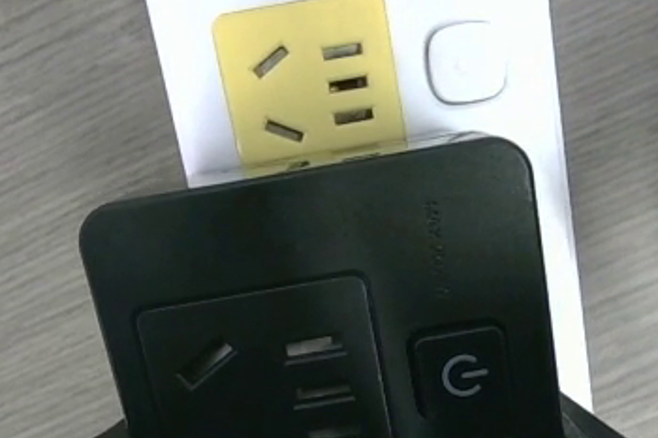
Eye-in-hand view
Suppose the power button @ (461, 365) gets towed away from the black plug. Which side of the power button @ (461, 365) is at the back, right or left?
=> Left.
If the picture were rotated 90 degrees to the left, would the black plug sit above or below the power button @ (461, 365)?
=> Below.
